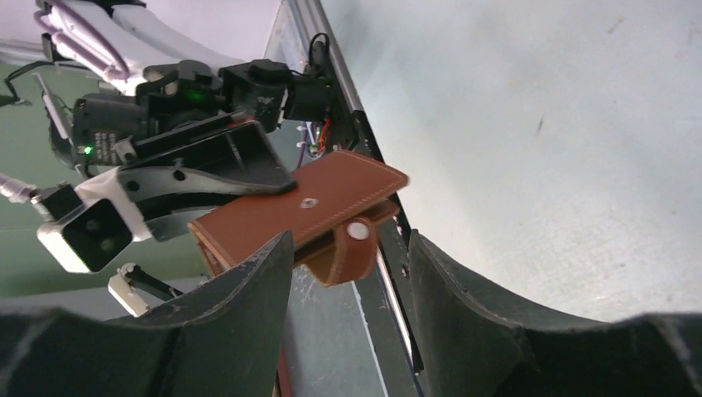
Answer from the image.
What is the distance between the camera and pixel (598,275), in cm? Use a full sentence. By my estimate, pixel (598,275) is 22.5 centimetres from the camera.
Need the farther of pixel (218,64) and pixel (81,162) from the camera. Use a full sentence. Comparing how far pixel (218,64) and pixel (81,162) are from the camera, the farther is pixel (218,64).
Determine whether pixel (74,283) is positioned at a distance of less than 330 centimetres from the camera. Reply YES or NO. YES.
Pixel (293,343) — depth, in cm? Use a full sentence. The z-distance from the camera to pixel (293,343) is 66.2 centimetres.
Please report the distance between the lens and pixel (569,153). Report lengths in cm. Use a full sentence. The camera depth at pixel (569,153) is 23.9 centimetres.
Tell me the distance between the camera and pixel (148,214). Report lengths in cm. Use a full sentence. Relative to the camera, pixel (148,214) sits at a depth of 25.0 centimetres.
